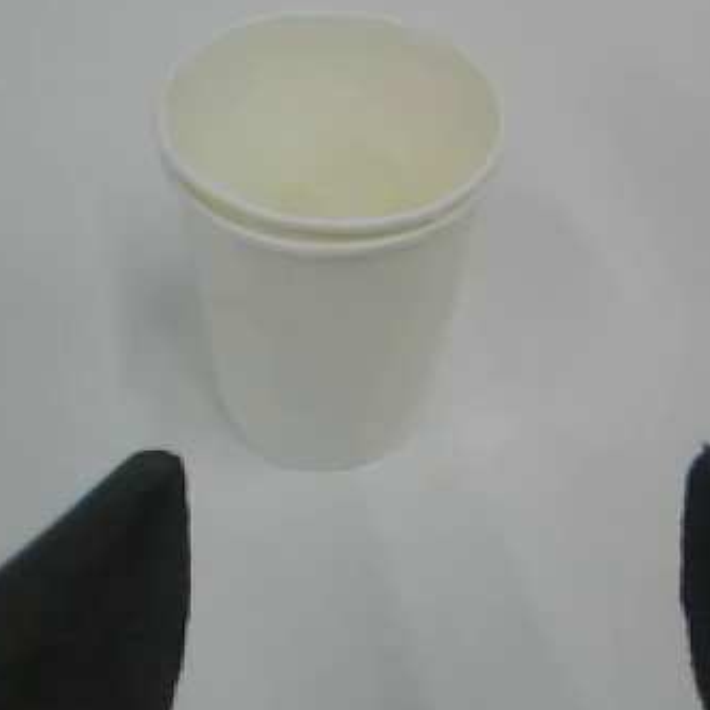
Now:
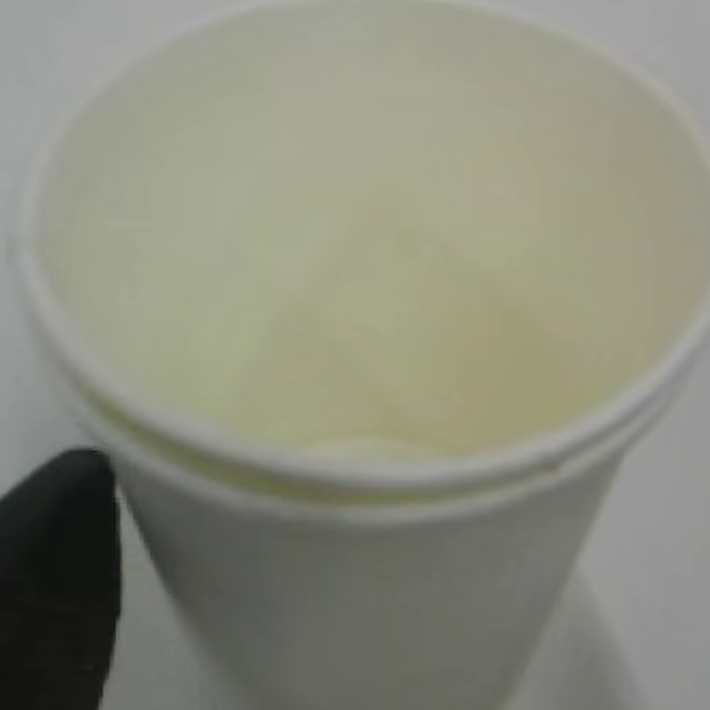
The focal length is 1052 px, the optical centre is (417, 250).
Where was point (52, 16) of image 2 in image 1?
[137, 7]
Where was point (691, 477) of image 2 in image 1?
[545, 296]
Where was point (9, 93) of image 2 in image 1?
[112, 59]
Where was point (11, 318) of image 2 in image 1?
[125, 197]
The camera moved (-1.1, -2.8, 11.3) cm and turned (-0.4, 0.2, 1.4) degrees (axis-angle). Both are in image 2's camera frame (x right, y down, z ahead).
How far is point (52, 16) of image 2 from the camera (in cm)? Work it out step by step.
Same point in image 1: (137, 7)
Lens distortion: small
Without the rotation = (137, 7) rotated by (0.4, -0.2, -1.4) degrees = (127, 6)
Disparity in x = 127 − 52 = 75 px
Pixels from centre = 127 − 417 = -290 px
Depth = (focal length × move right − pixels from centre × move ahead) / disparity = (1052 × (-1.1) − (-290) × 11.3) / 75 = (-1157.2 − (-3277)) / 75 = 2119.8 / 75 = 28.3 cm
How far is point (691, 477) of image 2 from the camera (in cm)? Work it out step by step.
Same point in image 1: (545, 296)
Lens distortion: small
Without the rotation = (545, 296) rotated by (0.4, -0.2, -1.4) degrees = (542, 286)
Disparity in y = 286 − 477 = -191 px
Pixels from centre = 286 − 250 = 36 px
Depth = (focal length × move down − pixels from centre × move ahead) / disparity = (1052 × (-2.8) − 36 × 11.3) / (-191) = (-2945.6 − 406.8) / (-191) = -3352.4 / (-191) = 17.6 cm
